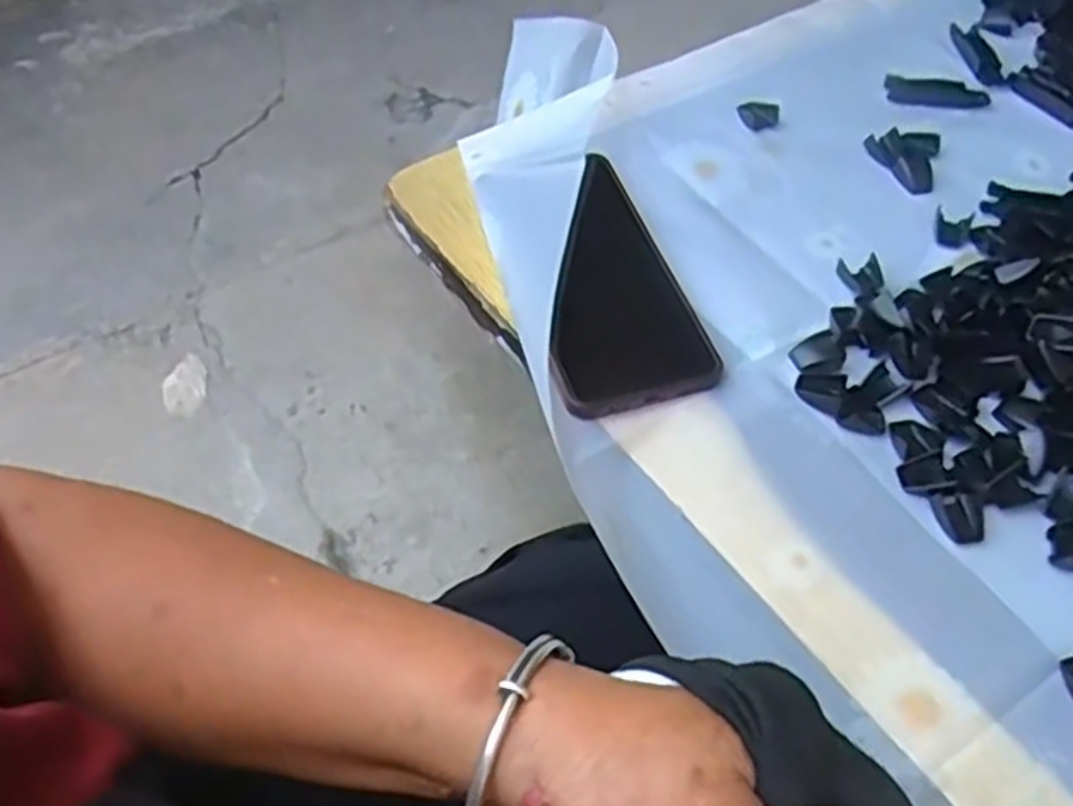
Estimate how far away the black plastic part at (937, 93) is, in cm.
58.7
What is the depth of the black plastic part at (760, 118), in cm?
56.6
